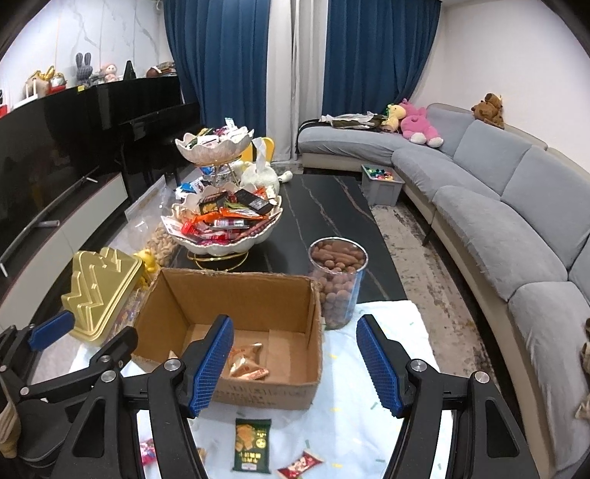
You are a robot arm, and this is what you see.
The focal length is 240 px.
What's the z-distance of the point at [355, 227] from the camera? 0.69 m
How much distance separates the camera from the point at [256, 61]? 1.85 m
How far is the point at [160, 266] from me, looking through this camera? 0.52 m
